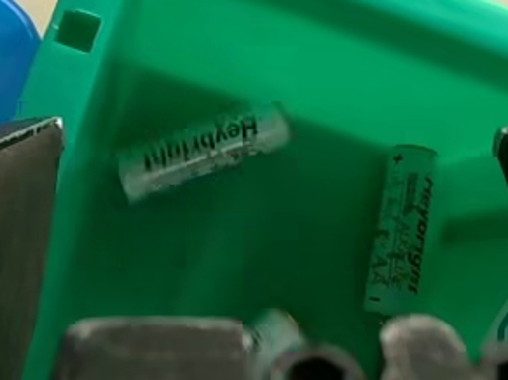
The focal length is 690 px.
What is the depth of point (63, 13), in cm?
13.0
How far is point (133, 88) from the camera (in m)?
0.190
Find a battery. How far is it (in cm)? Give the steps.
Position in the image: (198, 150)
Edge pixels: (120, 181), (285, 118)
Size in the image = sqrt((285 - 120)^2 + (181 - 118)^2) = 177 px
True size ≈ 4.9 cm
Depth = focal length * true size / size in the image = 690 * 4.9 / 177 = 19.1 cm
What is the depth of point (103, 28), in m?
0.130
